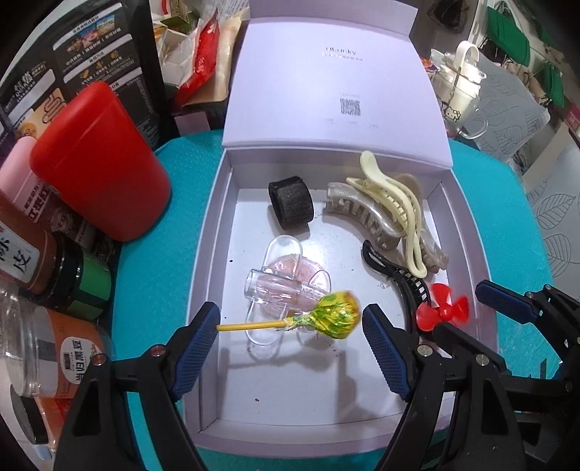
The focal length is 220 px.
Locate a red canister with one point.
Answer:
(98,163)

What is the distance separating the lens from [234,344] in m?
0.158

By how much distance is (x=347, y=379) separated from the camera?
0.147 metres

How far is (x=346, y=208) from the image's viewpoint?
0.194 meters

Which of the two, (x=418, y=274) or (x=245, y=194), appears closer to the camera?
(x=418, y=274)

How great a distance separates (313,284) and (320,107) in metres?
0.152

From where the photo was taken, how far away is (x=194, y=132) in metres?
0.252

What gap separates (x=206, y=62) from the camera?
6.96 inches

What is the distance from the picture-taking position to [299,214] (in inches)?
6.77

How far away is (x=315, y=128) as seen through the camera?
169mm

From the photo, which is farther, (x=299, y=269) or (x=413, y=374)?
(x=299, y=269)

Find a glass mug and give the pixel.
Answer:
(463, 97)

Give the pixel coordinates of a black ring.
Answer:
(292, 206)

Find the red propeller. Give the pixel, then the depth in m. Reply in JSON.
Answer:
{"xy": [442, 308], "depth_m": 0.143}

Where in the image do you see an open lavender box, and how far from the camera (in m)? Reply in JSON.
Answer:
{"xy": [206, 253], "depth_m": 0.144}

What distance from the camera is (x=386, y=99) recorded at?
169 mm

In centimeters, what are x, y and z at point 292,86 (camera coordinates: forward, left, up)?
(16.9, -0.4, 14.9)

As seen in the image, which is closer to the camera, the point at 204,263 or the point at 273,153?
the point at 204,263

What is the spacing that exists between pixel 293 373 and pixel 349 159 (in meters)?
0.183

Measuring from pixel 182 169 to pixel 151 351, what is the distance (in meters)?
0.224

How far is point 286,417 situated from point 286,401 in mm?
15

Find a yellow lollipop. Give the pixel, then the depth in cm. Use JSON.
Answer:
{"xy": [335, 315], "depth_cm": 10.0}

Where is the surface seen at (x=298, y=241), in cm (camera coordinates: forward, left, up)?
(19.4, -0.9, 0.3)
